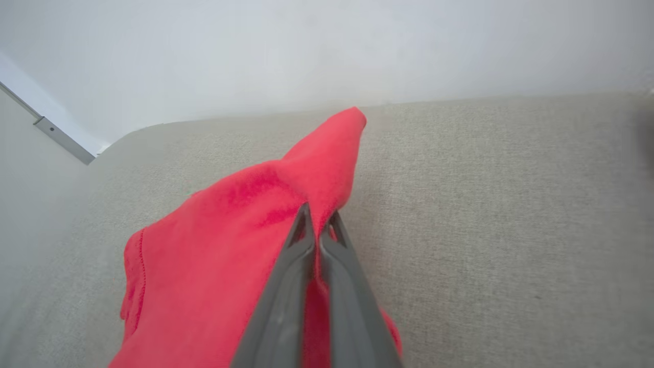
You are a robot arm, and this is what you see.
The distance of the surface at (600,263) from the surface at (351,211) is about 14.9 centimeters.
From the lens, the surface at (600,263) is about 13.3 centimeters away.
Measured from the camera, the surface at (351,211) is 18.8 centimeters away.
